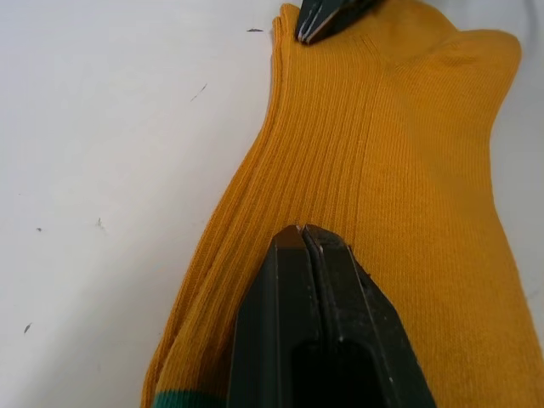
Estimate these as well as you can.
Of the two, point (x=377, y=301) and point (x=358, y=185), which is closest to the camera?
point (x=377, y=301)
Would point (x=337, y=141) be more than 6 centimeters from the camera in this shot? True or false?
true
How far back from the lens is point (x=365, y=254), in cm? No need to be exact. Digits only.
10
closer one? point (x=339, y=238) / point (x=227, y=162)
point (x=339, y=238)
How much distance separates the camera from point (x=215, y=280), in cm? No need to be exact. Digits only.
8
